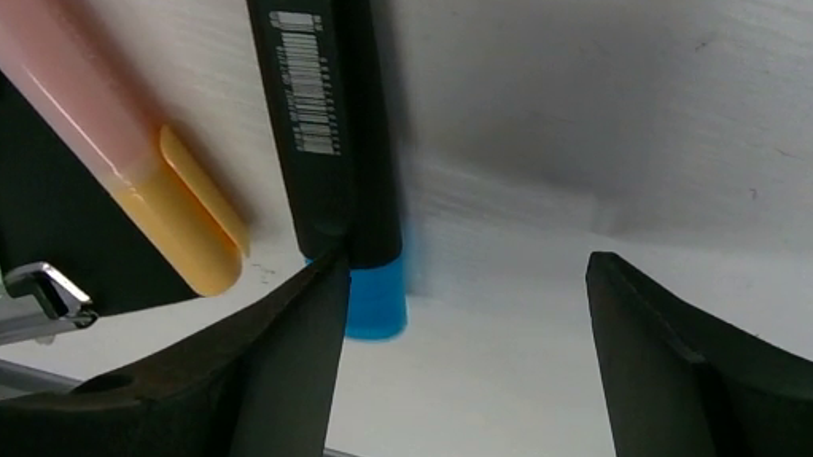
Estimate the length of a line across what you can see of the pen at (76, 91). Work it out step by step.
Physical size ≈ 1.7 cm
Opposite edges: (44, 119), (108, 66)
Apparent size = √((108 - 44)² + (119 - 66)²) = 83 px
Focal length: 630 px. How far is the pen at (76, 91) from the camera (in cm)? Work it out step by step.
Depth = focal length × physical size / apparent size = 630 × 1.7 / 83 = 12.9 cm
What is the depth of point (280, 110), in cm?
13.0
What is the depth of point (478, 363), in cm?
20.6
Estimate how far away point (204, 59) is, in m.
0.14
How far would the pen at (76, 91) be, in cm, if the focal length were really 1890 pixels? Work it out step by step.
Depth = focal length × physical size / apparent size = 1890 × 1.7 / 83 = 38.7 cm
